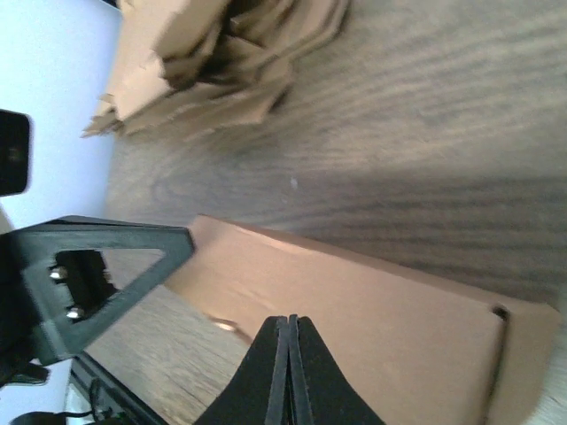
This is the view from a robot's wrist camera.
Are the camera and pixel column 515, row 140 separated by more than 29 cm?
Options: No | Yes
No
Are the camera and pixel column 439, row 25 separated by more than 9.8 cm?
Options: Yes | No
Yes
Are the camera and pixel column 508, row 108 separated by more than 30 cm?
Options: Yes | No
No
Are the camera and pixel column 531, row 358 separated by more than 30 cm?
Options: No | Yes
No
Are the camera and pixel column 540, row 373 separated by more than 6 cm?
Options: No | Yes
Yes
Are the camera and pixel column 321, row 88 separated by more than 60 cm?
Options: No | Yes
No
